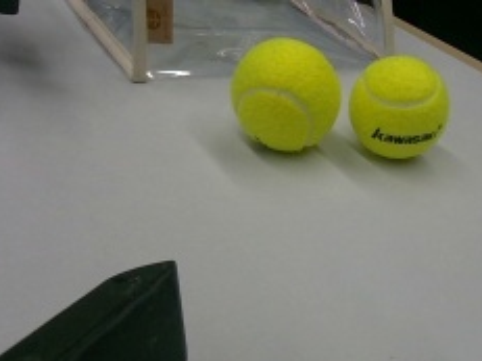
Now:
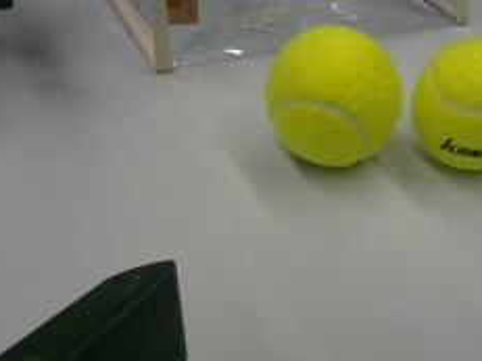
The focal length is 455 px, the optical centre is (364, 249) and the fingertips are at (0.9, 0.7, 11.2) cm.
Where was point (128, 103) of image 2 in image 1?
[108, 102]
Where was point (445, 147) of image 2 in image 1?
[375, 135]
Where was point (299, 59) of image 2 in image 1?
[259, 58]
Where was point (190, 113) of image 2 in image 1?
[164, 112]
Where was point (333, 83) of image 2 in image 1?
[286, 75]
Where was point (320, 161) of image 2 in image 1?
[275, 145]
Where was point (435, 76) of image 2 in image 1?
[365, 80]
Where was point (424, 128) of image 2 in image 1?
[358, 121]
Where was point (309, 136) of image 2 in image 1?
[267, 118]
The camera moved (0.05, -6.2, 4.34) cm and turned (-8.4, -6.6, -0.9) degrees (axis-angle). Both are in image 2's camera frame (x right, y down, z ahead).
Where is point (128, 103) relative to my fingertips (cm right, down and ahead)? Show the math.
In image 1: (108, 102)
Lens distortion: small
With the camera's turn undone = (108, 102) rotated by (8.4, 6.6, 0.9) degrees = (163, 31)
Disparity in y = 31 - 103 = -72 px
Pixels from centre = 31 - 249 = -218 px
Depth = (focal length × move down - pixels from centre × move ahead) / disparity = (455 × (-6.2) - (-218) × 4.34) / (-72) = (-2821 - (-946.12)) / (-72) = -1874.88 / (-72) = 26.0 cm
Right of the camera = (x - centre x) × depth / focal length = (128 - 364) × 26.0 / 455 = -13.5 cm
Down from the camera = (y - centre y) × depth / focal length = (103 - 249) × 26.0 / 455 = -8.3 cm
From the fingertips = (right, down, depth) - fingertips = (-13.5, -8.3, 26.0) - (0.9, 0.7, 11.2) = (-14.4, -9.0, 14.8) cm
Would the fingertips close on that exact spot? no
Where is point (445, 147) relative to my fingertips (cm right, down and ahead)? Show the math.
In image 1: (375, 135)
Lens distortion: small
With the camera's turn undone = (375, 135) rotated by (8.4, 6.6, 0.9) degrees = (432, 60)
Disparity in y = 60 - 147 = -87 px
Pixels from centre = 60 - 249 = -189 px
Depth = (focal length × move down - pixels from centre × move ahead) / disparity = (455 × (-6.2) - (-189) × 4.34) / (-87) = (-2821 - (-820.26)) / (-87) = -2000.74 / (-87) = 23.0 cm
Right of the camera = (x - centre x) × depth / focal length = (445 - 364) × 23.0 / 455 = 4.1 cm
Down from the camera = (y - centre y) × depth / focal length = (147 - 249) × 23.0 / 455 = -5.2 cm
From the fingertips = (right, down, depth) - fingertips = (4.1, -5.2, 23.0) - (0.9, 0.7, 11.2) = (3.2, -5.9, 11.8) cm
Would the fingertips close on that exact spot? no
